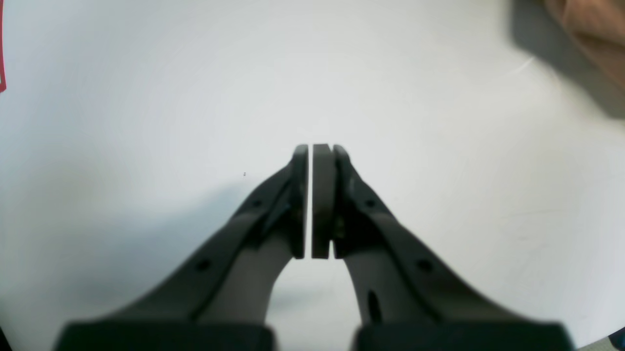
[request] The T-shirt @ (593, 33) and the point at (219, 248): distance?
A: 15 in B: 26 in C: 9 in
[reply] C
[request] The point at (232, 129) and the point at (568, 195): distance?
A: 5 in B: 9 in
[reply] B
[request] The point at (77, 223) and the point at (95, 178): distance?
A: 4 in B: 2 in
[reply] B
